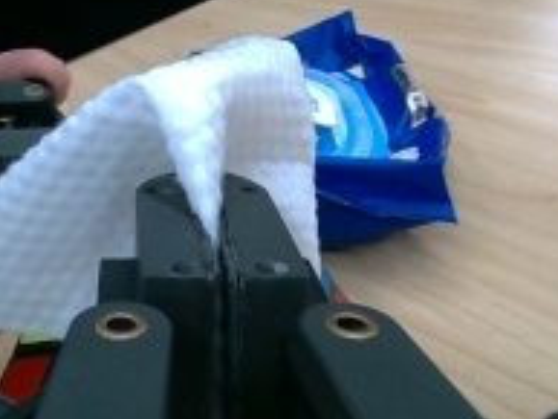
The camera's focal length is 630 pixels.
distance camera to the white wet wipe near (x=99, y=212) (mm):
100
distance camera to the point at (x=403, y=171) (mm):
270
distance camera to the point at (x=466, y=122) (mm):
375
